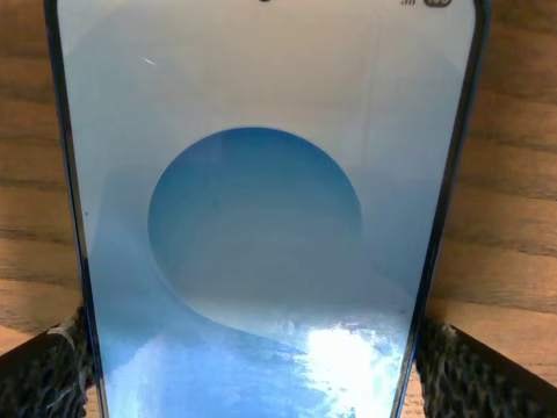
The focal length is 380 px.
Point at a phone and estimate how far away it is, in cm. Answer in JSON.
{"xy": [265, 114], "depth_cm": 7.4}
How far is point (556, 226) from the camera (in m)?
0.085
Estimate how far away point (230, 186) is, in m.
0.079
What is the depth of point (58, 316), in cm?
9.5
